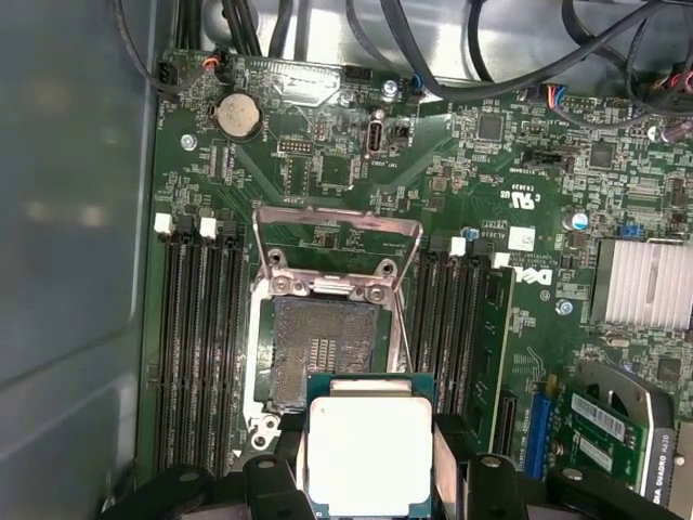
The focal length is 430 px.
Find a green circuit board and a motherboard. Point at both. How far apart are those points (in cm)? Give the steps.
Green circuit board: pixel (494, 167), depth ≈ 21.5 cm
Motherboard: pixel (354, 222), depth ≈ 21.4 cm
Offset in the image plane ≈ 7.6 cm
Depth offset = 21.5 − 21.4 = 0.1 cm
Total distance = √(offset in the image plane² + depth offset²) = √(7.6² + 0.1²) = 7.6 cm
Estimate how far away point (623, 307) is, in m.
0.209
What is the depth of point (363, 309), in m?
0.214
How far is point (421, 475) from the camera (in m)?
0.145
